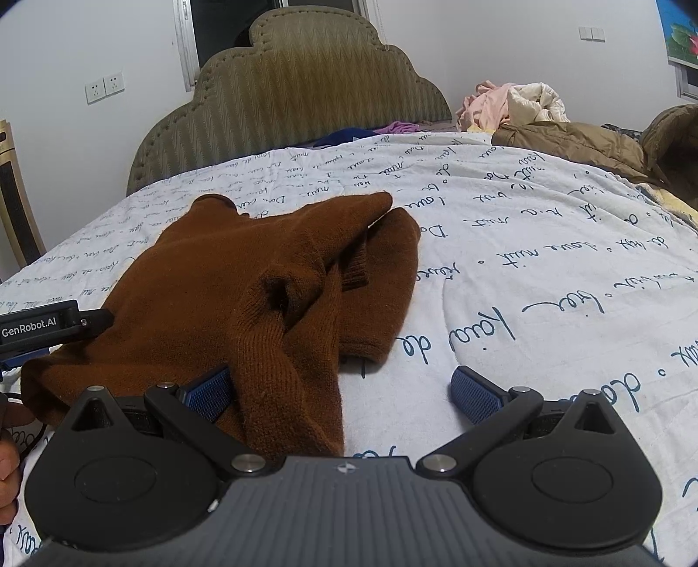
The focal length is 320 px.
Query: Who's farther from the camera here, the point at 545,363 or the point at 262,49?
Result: The point at 262,49
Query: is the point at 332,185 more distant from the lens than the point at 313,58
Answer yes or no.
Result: No
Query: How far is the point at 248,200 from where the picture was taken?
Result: 18.3 in
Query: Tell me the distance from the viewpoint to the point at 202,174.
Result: 28.2 in
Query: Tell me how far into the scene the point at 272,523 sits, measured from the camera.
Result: 1.6 in
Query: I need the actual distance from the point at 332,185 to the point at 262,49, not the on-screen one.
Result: 49.5 in
